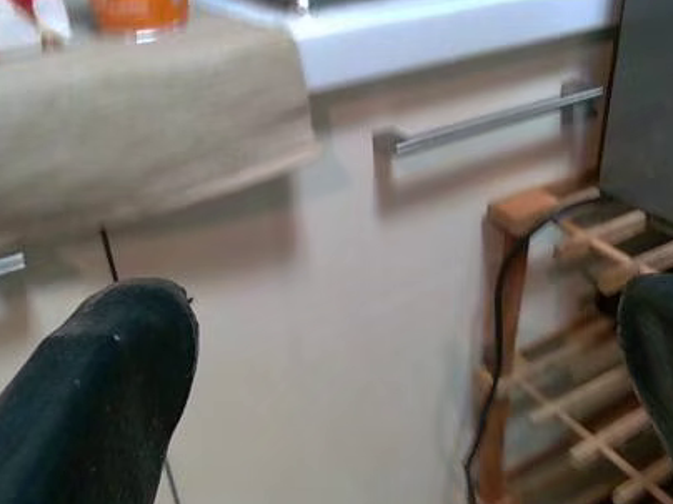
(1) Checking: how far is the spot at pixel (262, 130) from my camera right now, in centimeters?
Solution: roughly 38.5 centimeters
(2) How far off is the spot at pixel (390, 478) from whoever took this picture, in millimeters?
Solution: roughly 677 millimeters
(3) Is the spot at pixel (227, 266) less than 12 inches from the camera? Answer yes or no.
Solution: no
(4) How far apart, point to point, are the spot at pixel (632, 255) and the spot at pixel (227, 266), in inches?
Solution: roughly 12.7 inches
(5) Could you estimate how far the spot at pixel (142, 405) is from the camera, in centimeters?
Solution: roughly 8.1 centimeters
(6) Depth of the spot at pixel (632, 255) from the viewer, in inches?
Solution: roughly 21.4 inches
